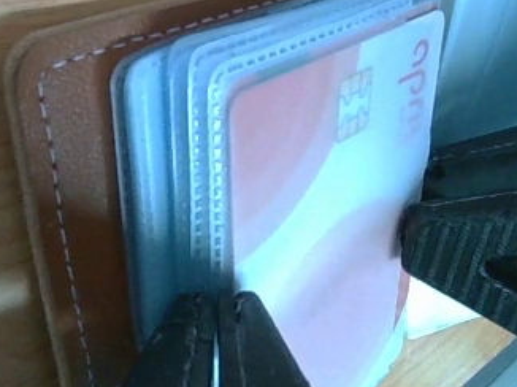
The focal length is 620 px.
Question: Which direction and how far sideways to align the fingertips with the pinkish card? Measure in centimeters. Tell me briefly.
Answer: It's 1.7 centimetres right.

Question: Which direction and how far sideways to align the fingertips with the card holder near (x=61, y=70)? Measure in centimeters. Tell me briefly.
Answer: It's 1.8 centimetres left.

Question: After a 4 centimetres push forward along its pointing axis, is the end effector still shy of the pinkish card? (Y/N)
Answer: N

